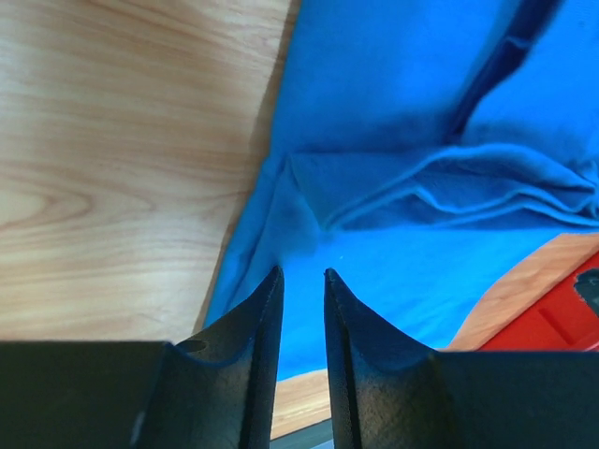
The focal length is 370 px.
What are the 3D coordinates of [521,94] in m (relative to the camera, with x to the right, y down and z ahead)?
(0.080, -0.049, 0.133)

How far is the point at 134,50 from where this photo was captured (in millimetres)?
86

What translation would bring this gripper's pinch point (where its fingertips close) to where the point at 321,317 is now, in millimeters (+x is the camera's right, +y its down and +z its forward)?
(10, 31, 59)

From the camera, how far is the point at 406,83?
11.6 centimetres

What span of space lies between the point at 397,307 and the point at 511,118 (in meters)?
0.139

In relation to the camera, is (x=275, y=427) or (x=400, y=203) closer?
(x=400, y=203)

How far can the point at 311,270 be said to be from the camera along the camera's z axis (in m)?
0.170

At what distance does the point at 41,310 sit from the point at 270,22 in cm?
12.9

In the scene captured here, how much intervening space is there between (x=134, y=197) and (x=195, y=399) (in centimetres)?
9.2

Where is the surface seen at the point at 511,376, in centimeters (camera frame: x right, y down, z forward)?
(1.8, 1.3, 3.1)

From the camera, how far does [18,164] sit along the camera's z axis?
3.71 inches

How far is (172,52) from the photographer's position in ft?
0.296

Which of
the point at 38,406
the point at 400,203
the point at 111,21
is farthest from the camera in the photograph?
the point at 400,203

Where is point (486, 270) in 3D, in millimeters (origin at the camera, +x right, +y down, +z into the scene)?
(127, 31, 257)

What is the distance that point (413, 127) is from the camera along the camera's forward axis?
129 millimetres

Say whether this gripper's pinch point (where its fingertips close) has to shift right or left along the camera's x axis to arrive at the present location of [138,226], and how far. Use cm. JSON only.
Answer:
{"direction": "left", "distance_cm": 5.7}

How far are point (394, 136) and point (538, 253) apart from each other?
0.287 metres

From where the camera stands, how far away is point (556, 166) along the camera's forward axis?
15.5cm

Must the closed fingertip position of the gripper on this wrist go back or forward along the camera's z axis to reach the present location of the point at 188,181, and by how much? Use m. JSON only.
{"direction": "back", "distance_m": 0.029}

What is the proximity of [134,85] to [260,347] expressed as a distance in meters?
0.072

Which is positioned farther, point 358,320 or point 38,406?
point 358,320

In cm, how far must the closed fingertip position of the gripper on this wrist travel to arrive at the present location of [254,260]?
2.1

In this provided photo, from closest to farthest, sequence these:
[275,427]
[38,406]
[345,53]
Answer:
[38,406] → [345,53] → [275,427]

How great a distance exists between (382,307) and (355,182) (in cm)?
14.3

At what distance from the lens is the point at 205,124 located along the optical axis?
108 mm

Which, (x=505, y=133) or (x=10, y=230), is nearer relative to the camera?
(x=10, y=230)

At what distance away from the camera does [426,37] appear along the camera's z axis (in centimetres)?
10.8
